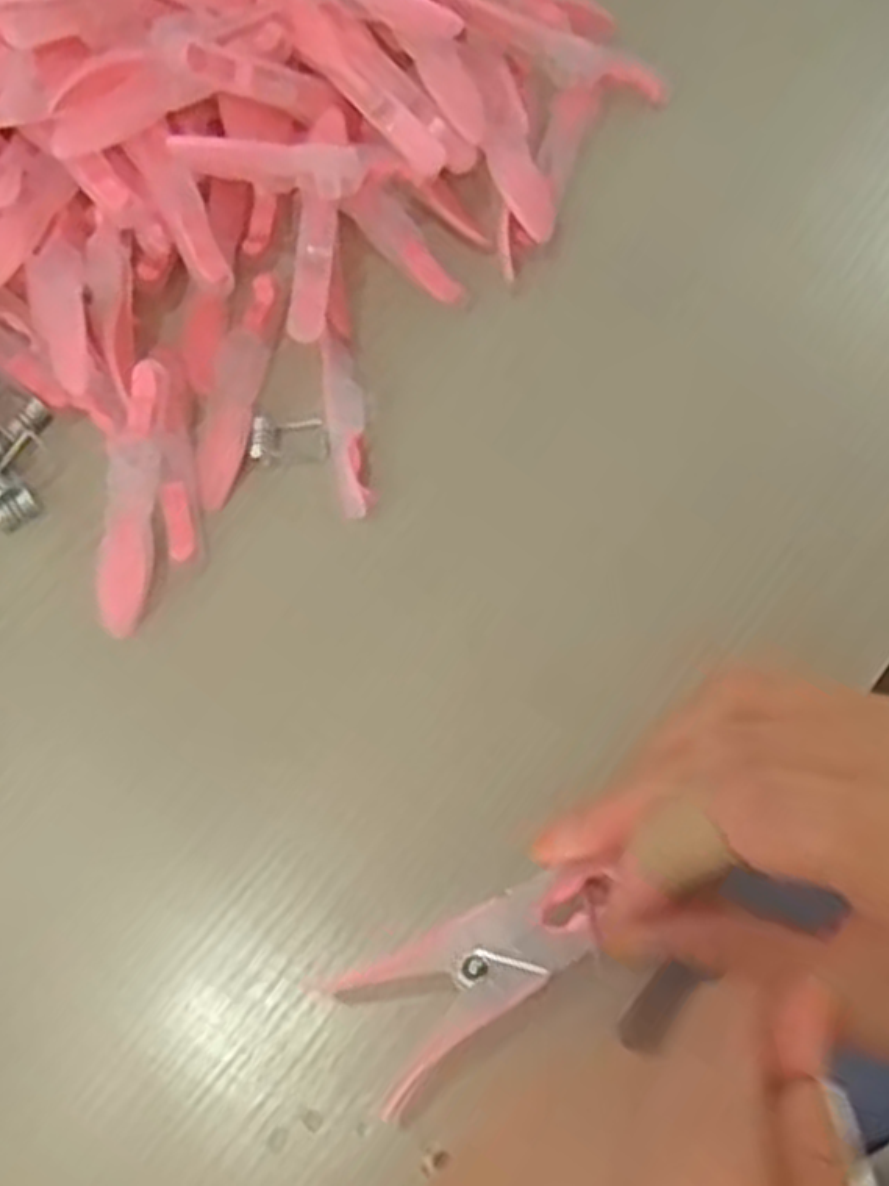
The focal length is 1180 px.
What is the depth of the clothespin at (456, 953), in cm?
26.9
